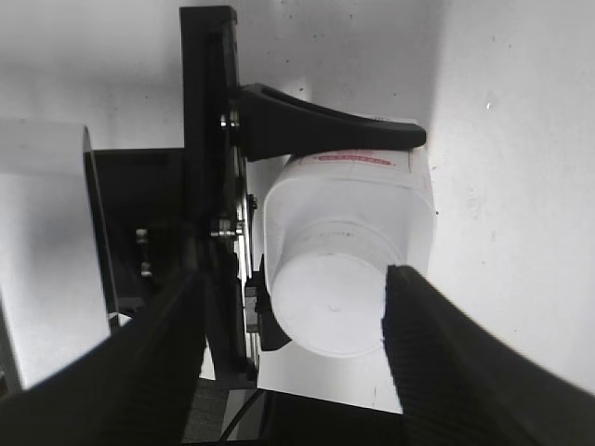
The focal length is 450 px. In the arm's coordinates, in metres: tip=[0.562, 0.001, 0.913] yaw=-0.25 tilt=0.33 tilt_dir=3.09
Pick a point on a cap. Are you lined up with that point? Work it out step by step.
Cap: at (330, 301)
Going straight down, the gripper lands at: (303, 285)
Offset right in the picture: about 0.007 m
Offset up in the picture: about -0.003 m
Picture right, in the arm's axes = (cos(yaw), sin(yaw)) = (cos(-0.25), sin(-0.25)) = (0.969, -0.247)
Picture up, in the arm's axes = (-sin(yaw), cos(yaw)) = (0.247, 0.969)
Move = offset right * picture right + offset up * picture up = 0.007 * (0.969, -0.247) + (-0.003) * (0.247, 0.969) = (0.006, -0.005) m
Target = tip + move = (0.562, 0.001) + (0.006, -0.005) = (0.568, -0.004) m
Distance to move = sqrt(0.006^2 + (-0.005)^2) = 0.008 m
Lined up (within 0.02 m)? 0.008 < 0.02, so yes
